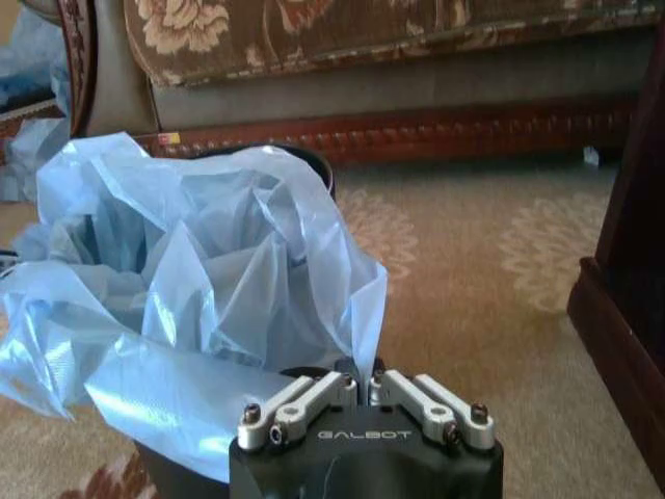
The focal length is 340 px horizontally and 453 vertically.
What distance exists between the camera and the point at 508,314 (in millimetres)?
537

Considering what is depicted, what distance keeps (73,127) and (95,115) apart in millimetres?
66

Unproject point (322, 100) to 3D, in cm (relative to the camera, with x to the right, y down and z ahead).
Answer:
(-3.1, -26.7, 77.8)

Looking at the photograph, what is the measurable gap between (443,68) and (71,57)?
85.4 centimetres

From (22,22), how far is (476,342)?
6.332 feet

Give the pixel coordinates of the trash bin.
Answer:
[314, 163]

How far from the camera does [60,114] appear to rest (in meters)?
1.242

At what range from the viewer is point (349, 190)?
90.3 centimetres

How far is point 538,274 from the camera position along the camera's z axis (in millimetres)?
592

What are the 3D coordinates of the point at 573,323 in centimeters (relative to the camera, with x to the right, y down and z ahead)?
(35.8, 7.7, 50.9)

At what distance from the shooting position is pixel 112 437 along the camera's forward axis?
1.467 ft

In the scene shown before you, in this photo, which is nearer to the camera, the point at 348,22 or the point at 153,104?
the point at 348,22

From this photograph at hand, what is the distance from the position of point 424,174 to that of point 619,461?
0.646 meters

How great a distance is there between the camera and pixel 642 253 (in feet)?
1.457

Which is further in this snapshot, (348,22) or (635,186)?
(348,22)

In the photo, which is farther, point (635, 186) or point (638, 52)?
point (638, 52)

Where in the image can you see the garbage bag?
(207,270)

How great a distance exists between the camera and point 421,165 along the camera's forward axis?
0.960 m

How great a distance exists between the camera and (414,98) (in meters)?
0.753
